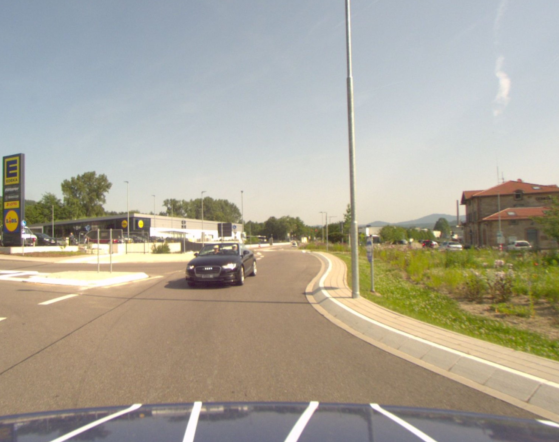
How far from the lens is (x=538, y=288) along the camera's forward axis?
26.0 ft

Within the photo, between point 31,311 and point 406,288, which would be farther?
point 406,288

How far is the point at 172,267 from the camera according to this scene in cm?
1878

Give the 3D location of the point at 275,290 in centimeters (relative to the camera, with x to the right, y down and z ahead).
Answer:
(-23, 201, 1011)

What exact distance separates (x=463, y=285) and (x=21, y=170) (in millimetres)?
30201

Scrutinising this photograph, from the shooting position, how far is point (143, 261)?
21457 mm

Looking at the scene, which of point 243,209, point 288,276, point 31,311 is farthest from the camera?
point 243,209

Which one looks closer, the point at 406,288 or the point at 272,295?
the point at 272,295

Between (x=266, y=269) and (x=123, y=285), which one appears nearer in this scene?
(x=123, y=285)

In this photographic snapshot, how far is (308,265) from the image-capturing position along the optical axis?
18.1 meters

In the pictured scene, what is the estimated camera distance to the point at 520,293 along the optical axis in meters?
8.45

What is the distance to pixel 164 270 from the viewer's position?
56.0 feet

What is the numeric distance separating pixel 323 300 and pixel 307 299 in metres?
0.84

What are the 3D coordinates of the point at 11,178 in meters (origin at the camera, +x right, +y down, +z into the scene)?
(-22.72, -3.69, 24.82)

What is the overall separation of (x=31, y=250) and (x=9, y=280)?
1536 centimetres

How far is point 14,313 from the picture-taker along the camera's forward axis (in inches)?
269

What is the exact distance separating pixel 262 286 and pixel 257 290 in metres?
0.68

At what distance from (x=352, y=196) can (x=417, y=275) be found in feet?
17.8

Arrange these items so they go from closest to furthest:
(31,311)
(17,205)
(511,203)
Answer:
(31,311) → (17,205) → (511,203)

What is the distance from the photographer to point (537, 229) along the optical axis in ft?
47.0

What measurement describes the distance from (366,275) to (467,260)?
14.1 ft

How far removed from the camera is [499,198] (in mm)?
63078

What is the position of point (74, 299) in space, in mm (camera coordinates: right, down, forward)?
(-5960, 2268, 8848)
